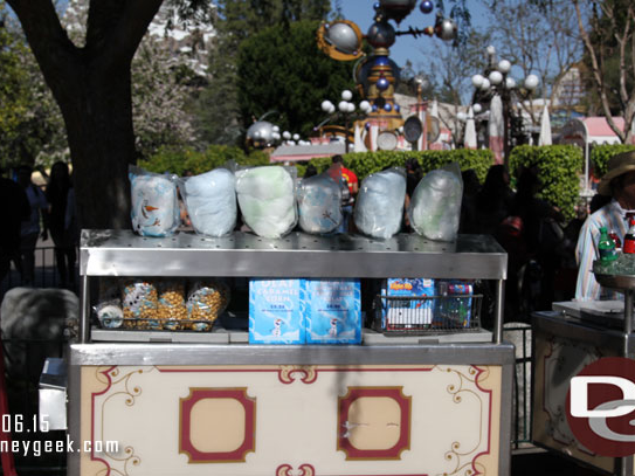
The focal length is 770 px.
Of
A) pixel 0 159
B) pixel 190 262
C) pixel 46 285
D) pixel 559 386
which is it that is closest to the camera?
pixel 190 262

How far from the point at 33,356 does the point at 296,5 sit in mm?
4669

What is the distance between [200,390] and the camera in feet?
11.6

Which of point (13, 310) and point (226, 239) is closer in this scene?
point (226, 239)

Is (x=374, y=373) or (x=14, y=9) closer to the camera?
(x=374, y=373)

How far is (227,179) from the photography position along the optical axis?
380 centimetres

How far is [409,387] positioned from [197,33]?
6.28m

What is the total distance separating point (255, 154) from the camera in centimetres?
4264

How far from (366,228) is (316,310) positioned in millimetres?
526

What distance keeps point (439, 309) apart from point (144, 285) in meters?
1.43

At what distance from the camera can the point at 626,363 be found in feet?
12.2

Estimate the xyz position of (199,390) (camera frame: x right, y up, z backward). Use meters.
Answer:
(-0.54, -0.70, -3.52)

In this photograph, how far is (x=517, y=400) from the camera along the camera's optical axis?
5.12 meters

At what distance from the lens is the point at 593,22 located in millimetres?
23471

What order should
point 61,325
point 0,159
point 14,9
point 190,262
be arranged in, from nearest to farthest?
point 190,262 < point 14,9 < point 61,325 < point 0,159

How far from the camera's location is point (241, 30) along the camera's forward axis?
61.1 m

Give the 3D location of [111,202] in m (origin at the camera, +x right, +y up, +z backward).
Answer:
(-1.53, 0.26, -5.73)

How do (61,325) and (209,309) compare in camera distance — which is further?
(61,325)

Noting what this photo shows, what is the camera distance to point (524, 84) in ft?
65.5

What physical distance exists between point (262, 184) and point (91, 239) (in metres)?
0.84

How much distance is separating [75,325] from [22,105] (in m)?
24.0

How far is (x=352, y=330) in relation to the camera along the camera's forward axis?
365 cm

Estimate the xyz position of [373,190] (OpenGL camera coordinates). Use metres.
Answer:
(0.28, 0.24, -3.85)
